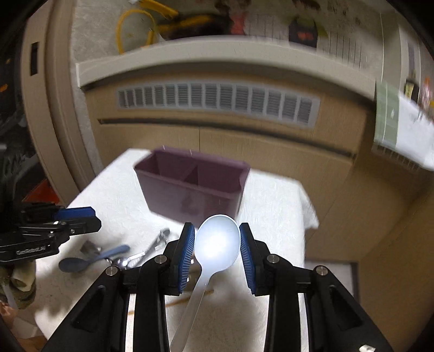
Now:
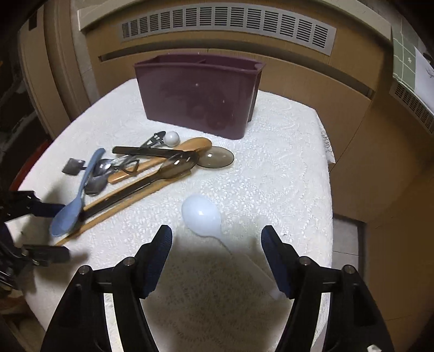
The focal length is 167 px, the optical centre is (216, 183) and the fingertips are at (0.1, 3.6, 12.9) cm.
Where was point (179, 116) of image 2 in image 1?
[178, 213]
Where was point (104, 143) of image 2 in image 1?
[114, 232]
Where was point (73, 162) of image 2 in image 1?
[91, 247]
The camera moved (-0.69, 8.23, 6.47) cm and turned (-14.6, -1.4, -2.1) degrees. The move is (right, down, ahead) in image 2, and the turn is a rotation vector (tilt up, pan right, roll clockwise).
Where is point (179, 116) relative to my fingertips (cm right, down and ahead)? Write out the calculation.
In image 1: (178, 213)
Lens distortion: too large to triangulate
Depth ≈ 23.2 cm
Right of the camera ≈ -5.5 cm
Down from the camera ≈ -10.1 cm
Offset = (right, down, depth) - fingertips = (-5.5, -10.1, 23.2) - (0.1, 3.6, 12.9) = (-5.6, -13.7, 10.3) cm
Between the fingers? no
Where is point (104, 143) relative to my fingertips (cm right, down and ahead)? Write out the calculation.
In image 1: (114, 232)
Lens distortion: too large to triangulate
Depth ≈ 22.6 cm
Right of the camera ≈ -18.6 cm
Down from the camera ≈ -6.7 cm
Offset = (right, down, depth) - fingertips = (-18.6, -6.7, 22.6) - (0.1, 3.6, 12.9) = (-18.7, -10.3, 9.7) cm
Between the fingers? no
